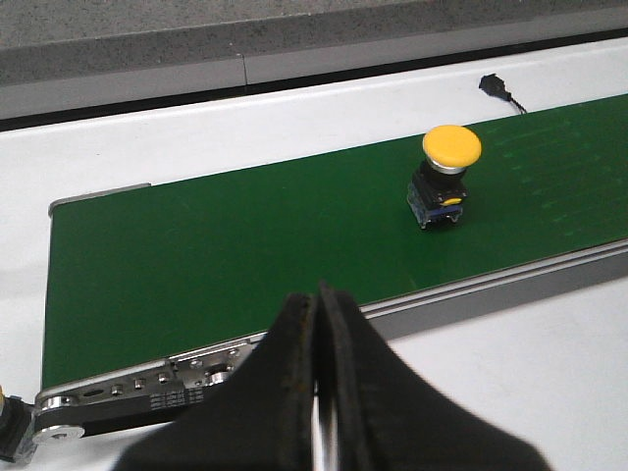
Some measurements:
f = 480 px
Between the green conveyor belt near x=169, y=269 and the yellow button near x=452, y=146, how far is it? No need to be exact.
around 212 millimetres
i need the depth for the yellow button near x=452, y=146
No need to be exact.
around 311 millimetres
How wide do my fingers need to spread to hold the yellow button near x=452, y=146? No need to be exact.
around 36 millimetres
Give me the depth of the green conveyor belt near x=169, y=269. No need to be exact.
around 344 millimetres
